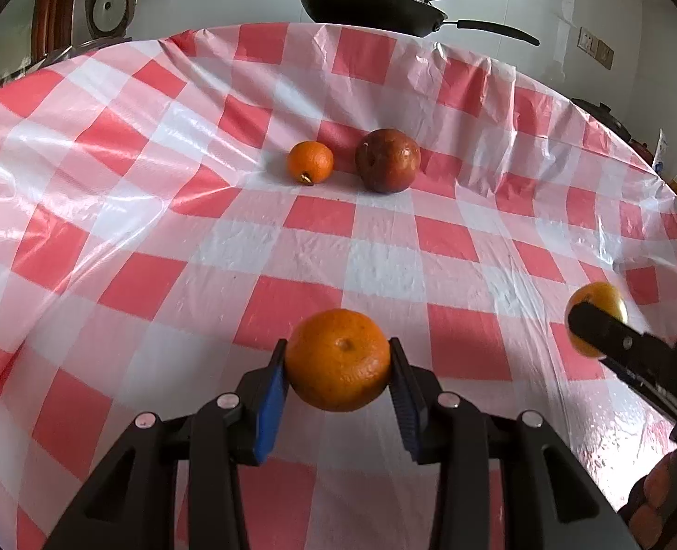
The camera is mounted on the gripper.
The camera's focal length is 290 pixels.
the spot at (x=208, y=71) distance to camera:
237 millimetres.
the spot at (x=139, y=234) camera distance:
200 millimetres.
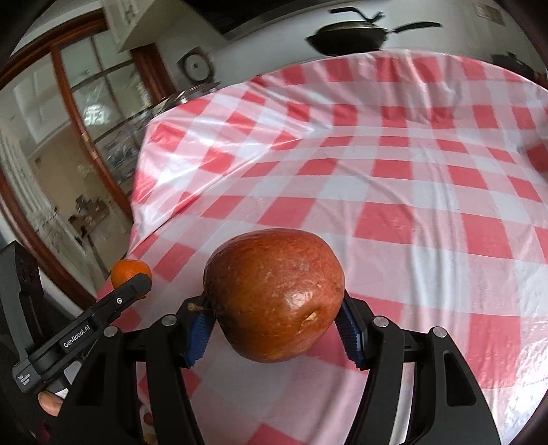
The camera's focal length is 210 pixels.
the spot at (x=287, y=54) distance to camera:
821 millimetres.
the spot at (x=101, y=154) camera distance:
1063 millimetres.
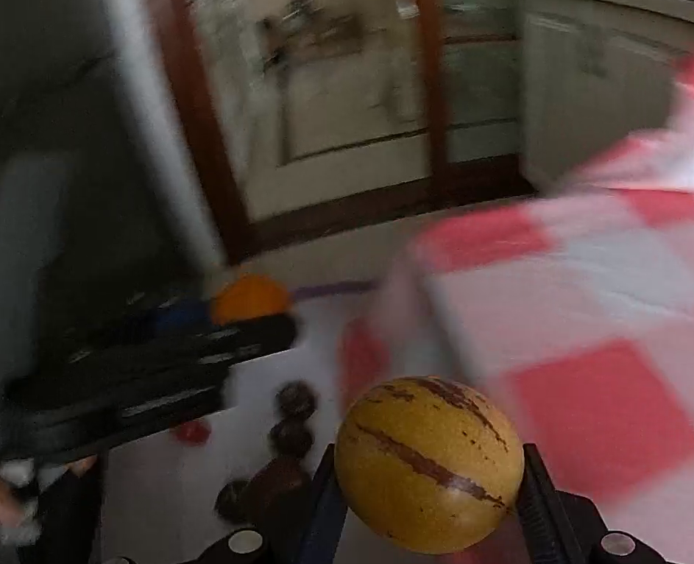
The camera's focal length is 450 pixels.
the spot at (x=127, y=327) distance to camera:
223 millimetres.
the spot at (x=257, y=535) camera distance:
76 millimetres.
